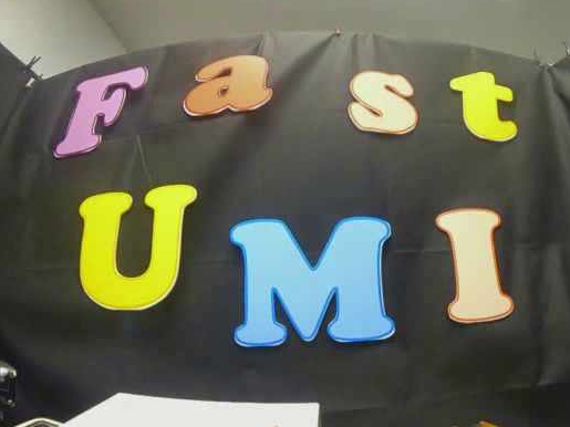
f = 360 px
<question>In three-dimensional space, how far apart are the spot at pixel (285, 364) and the spot at pixel (251, 121), in cm? Say it as you would aloud.</question>
<answer>sixty-seven centimetres</answer>
<question>Find the distance between the spot at pixel (251, 121) and the camera. [cm] Say it as you would aloud.</question>
<answer>eighty-nine centimetres</answer>
<question>Given the spot at pixel (484, 314) and the spot at pixel (516, 103), return the one closer to the camera.</question>
<answer>the spot at pixel (484, 314)</answer>
<question>please estimate depth for the spot at pixel (285, 364)
[cm] Say it as you would aloud.</question>
<answer>seventy-one centimetres</answer>
<question>Need depth of the spot at pixel (342, 54) from the camera. [cm] Say it as you would aloud.</question>
<answer>ninety-five centimetres</answer>
<question>How long would a straight line from the spot at pixel (516, 103) to the spot at pixel (405, 123) be, in cm? Say it as you would aloud.</question>
<answer>thirty-nine centimetres</answer>
